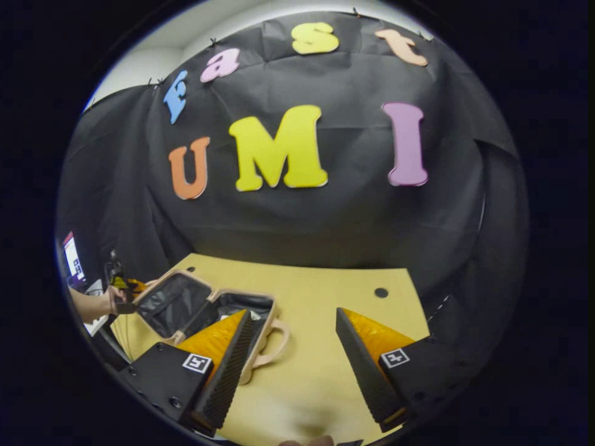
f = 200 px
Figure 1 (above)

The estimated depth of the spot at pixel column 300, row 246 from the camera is 83.2 centimetres.
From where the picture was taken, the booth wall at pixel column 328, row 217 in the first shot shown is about 74.0 centimetres away.
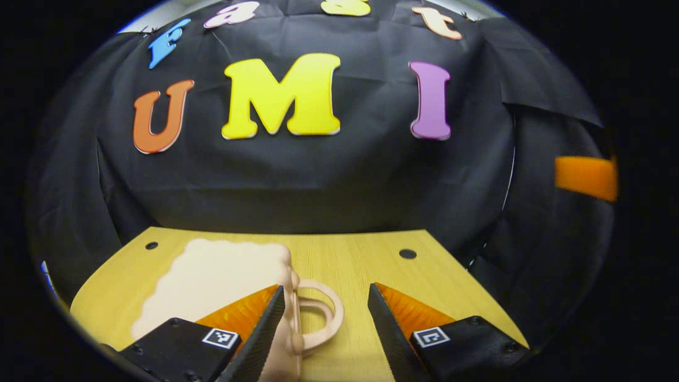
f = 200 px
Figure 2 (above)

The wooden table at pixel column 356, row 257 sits 48.5 centimetres from the camera.
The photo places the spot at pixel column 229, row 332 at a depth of 5.6 centimetres.
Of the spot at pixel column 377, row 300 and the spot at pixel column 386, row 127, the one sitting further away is the spot at pixel column 386, row 127.
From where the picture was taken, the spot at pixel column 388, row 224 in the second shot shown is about 61.7 centimetres away.
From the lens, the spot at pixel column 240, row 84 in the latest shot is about 43.7 centimetres away.
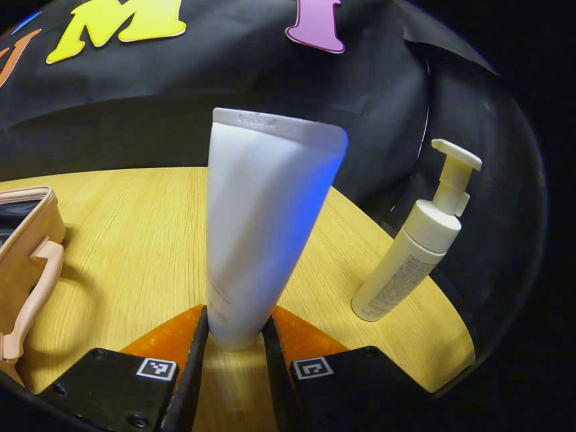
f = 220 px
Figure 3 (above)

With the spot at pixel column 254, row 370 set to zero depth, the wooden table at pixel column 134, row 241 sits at 7.9 centimetres.
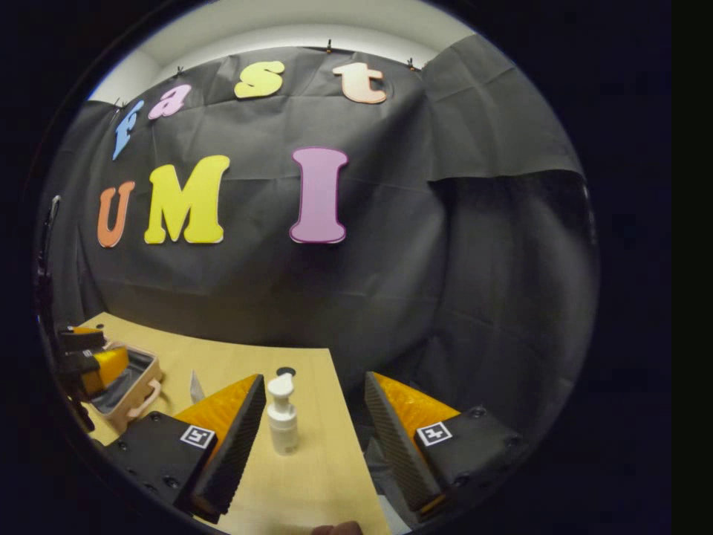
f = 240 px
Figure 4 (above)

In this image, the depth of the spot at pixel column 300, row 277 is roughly 70.9 centimetres.
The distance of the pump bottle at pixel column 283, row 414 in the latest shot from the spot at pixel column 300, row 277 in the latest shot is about 47.9 centimetres.
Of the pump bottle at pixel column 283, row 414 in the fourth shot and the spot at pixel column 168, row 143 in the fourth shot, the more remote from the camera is the spot at pixel column 168, row 143 in the fourth shot.
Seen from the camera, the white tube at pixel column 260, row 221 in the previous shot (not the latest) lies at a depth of 6.1 centimetres.
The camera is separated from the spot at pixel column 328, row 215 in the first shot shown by 73.7 centimetres.
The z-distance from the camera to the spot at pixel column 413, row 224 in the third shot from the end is 62.9 centimetres.
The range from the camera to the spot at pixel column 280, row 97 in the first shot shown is 60.3 centimetres.
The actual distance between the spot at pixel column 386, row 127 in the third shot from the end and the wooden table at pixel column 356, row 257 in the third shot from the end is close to 41.6 centimetres.
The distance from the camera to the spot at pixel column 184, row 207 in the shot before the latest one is 27.7 centimetres.
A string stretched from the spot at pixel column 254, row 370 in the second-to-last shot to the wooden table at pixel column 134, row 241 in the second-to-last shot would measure 19.9 centimetres.
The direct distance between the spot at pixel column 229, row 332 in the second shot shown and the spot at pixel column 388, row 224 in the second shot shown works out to 60.1 centimetres.
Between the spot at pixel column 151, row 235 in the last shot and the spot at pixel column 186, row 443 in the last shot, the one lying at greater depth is the spot at pixel column 151, row 235 in the last shot.
